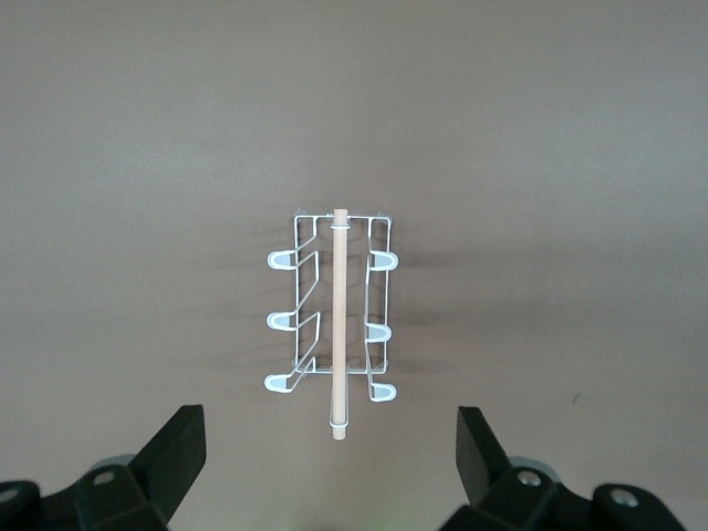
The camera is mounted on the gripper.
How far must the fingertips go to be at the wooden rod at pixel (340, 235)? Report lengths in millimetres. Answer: 284 mm
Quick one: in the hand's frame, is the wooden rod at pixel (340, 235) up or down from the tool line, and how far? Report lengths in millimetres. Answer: 74 mm up
